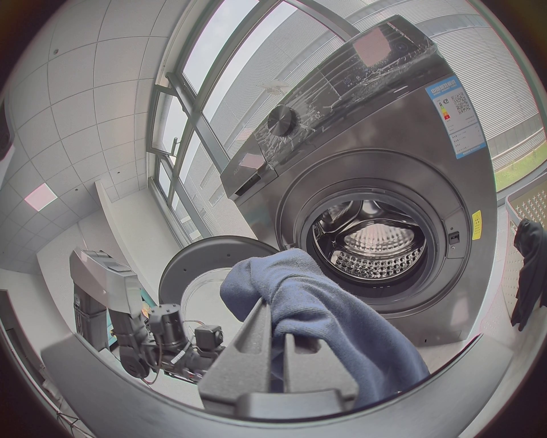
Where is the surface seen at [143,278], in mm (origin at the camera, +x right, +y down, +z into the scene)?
(-2727, 1246, 2309)

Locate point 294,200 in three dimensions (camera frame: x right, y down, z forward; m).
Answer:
(0.046, -0.041, 0.335)

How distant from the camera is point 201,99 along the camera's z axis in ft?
4.116

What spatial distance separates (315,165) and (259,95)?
1182 millimetres

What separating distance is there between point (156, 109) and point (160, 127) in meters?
0.439

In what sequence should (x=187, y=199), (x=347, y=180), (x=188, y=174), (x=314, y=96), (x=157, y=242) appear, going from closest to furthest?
(x=314, y=96)
(x=347, y=180)
(x=188, y=174)
(x=187, y=199)
(x=157, y=242)

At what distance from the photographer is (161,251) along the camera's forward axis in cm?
292.6

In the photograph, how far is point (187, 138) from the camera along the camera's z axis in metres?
1.695

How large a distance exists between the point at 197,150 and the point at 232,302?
84.72 inches

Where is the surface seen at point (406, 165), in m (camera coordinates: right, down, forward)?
(0.202, -0.081, 0.172)

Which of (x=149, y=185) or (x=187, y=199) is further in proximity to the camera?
(x=149, y=185)

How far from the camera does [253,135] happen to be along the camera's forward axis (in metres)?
0.308

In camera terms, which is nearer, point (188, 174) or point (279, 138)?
point (279, 138)

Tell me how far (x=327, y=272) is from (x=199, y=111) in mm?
1997

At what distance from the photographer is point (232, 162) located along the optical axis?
389mm

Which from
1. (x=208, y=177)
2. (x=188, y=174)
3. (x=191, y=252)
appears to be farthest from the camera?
(x=188, y=174)

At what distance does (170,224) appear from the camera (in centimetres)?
318.7

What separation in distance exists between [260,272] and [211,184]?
6.659 ft

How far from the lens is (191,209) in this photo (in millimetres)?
2485

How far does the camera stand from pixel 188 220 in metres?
2.885

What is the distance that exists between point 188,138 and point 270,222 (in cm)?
204.6

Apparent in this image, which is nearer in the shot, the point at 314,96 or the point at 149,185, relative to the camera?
the point at 314,96

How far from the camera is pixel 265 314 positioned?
71mm
